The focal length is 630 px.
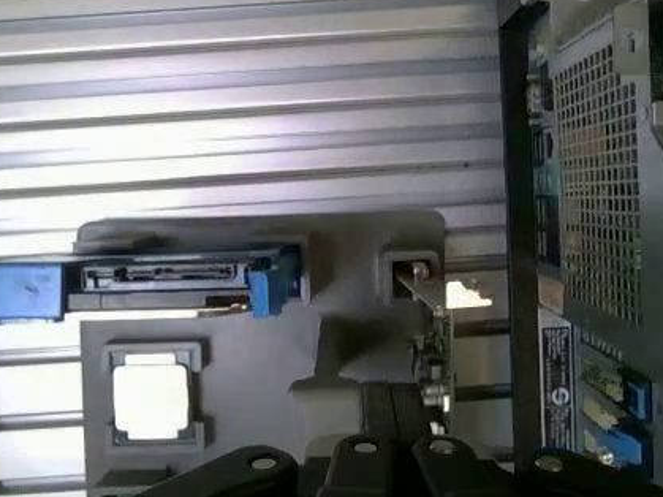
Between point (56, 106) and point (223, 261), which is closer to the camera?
point (223, 261)

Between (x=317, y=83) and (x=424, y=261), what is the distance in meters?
0.127

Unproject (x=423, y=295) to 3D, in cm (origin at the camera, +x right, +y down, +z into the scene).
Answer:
(4.4, 2.2, 29.9)

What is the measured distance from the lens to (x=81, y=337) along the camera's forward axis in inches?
14.88

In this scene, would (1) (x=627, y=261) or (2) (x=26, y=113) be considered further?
(2) (x=26, y=113)

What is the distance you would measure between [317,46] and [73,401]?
0.857 ft

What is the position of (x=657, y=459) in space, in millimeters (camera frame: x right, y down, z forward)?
(118, 76, 226)

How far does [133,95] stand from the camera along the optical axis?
1.218 ft

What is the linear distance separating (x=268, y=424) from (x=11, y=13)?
0.292 m

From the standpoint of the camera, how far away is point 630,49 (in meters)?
0.213

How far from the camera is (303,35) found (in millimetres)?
367

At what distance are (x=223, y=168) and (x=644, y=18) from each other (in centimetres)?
24.1

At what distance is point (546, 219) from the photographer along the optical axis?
335mm

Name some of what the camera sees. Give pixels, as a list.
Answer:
- holder (312, 299)

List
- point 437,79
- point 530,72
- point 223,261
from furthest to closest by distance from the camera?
point 437,79, point 530,72, point 223,261

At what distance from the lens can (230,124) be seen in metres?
0.372

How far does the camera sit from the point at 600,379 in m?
0.315

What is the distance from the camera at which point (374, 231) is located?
14.56 inches
